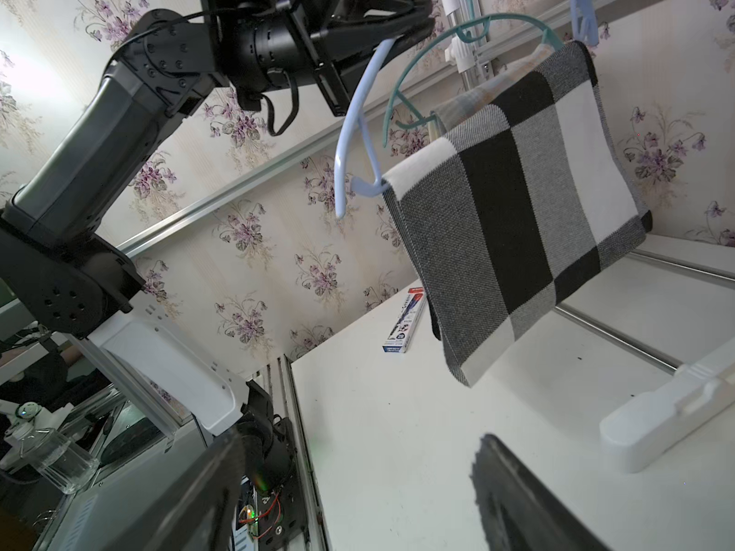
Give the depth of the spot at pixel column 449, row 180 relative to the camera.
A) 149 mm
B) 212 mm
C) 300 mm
C) 300 mm

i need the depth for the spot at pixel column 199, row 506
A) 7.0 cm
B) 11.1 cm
A) 7.0 cm

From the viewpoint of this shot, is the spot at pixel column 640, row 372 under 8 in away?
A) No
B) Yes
A) No

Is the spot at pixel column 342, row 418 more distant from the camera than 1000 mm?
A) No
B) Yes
A) No

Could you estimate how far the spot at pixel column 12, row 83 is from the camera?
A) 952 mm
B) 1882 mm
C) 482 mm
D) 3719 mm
C) 482 mm

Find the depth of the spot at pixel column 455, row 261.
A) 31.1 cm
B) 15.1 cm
A) 31.1 cm

